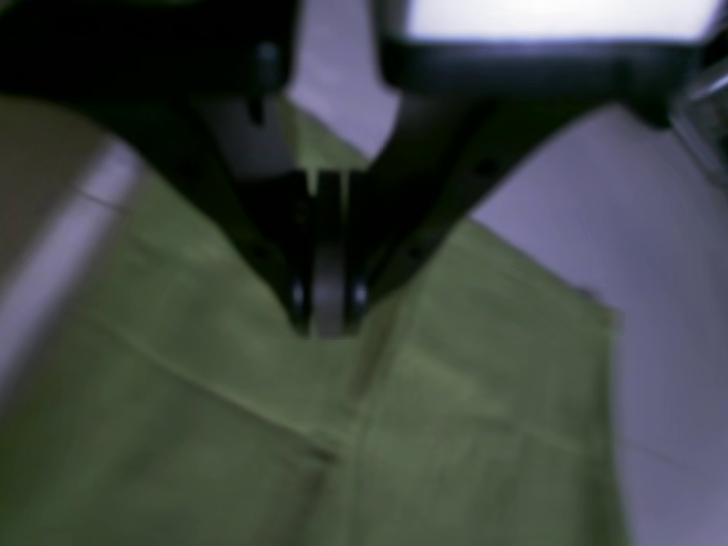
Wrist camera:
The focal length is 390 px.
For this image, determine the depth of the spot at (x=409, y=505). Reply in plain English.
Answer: It's 15.0 centimetres away.
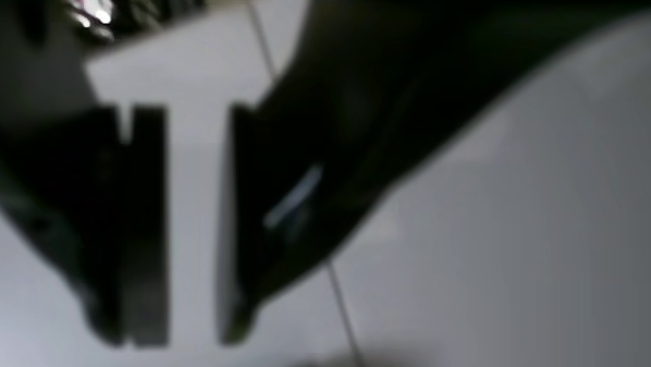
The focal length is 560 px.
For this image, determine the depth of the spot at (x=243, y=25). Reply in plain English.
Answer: It's 19.9 centimetres away.
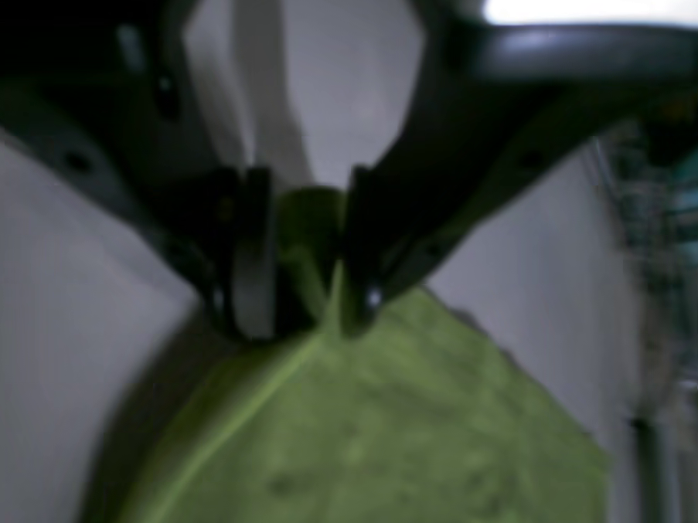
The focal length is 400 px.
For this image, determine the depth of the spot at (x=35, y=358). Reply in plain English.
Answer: It's 6.6 centimetres away.
